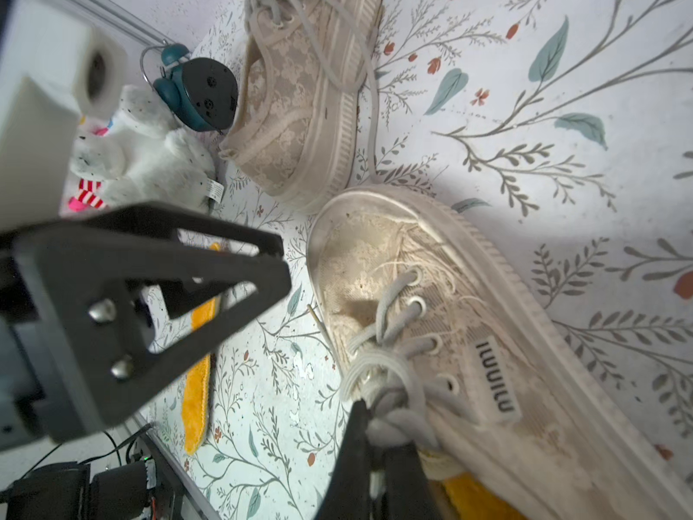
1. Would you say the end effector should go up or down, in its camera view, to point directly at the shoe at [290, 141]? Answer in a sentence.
Per the wrist feed, pointing the jaws at the shoe at [290, 141] needs a move up.
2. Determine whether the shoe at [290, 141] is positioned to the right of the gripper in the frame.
no
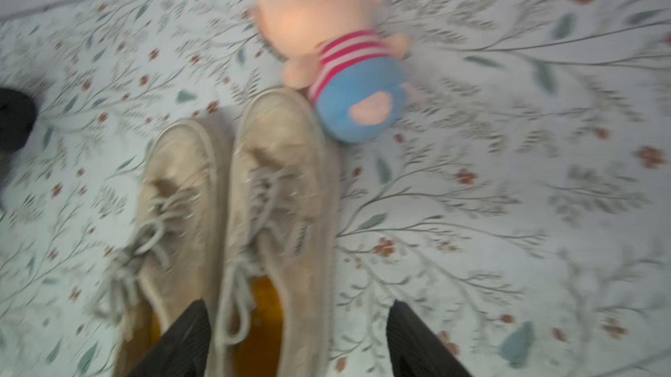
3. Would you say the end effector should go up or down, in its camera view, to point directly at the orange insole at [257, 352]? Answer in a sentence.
Per the wrist feed, pointing the jaws at the orange insole at [257, 352] needs a move down.
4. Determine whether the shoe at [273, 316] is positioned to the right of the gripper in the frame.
no
